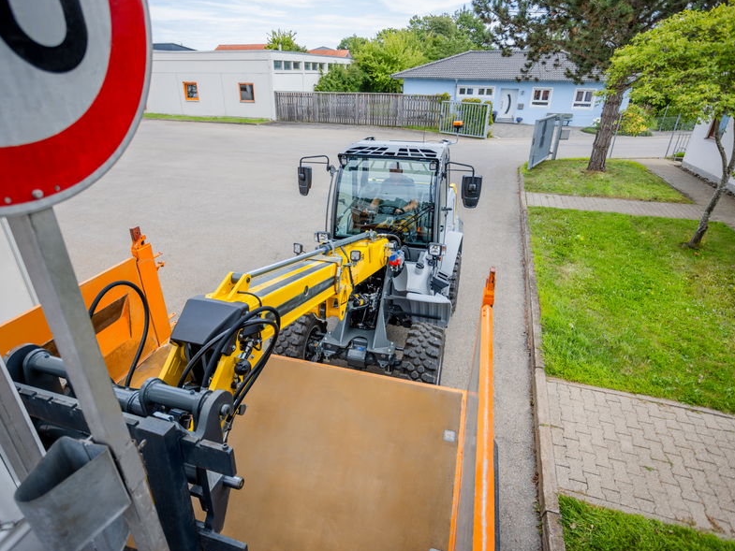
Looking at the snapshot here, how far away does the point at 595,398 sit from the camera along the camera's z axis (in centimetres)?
479

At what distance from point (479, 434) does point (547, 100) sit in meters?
33.6

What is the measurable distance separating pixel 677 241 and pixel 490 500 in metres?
9.46

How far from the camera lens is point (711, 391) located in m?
4.88

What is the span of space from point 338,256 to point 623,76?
9.59 meters

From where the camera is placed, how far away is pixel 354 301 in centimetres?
452

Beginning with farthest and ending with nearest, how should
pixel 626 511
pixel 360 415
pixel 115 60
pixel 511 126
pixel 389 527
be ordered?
pixel 511 126, pixel 626 511, pixel 360 415, pixel 389 527, pixel 115 60

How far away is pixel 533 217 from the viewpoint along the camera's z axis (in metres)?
10.7

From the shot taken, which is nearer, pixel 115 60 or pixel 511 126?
pixel 115 60

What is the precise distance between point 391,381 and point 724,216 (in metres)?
12.1

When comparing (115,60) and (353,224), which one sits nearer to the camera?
(115,60)

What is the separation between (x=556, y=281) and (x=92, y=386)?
24.9 feet

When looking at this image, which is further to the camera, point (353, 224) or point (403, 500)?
point (353, 224)

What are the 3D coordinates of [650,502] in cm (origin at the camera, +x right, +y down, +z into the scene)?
(237, 191, 361)

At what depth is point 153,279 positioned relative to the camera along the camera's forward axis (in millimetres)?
4079

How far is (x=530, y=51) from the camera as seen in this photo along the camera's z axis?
14152 mm

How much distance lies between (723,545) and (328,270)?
3666 mm

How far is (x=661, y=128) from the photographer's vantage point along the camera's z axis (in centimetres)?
2944

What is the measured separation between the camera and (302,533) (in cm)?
227

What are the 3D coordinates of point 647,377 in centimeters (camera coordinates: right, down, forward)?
(331, 121, 509)

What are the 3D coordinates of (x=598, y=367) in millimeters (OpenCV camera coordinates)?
(2819, 1120, 5240)

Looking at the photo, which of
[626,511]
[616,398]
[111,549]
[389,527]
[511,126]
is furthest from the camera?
[511,126]

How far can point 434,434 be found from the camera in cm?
281
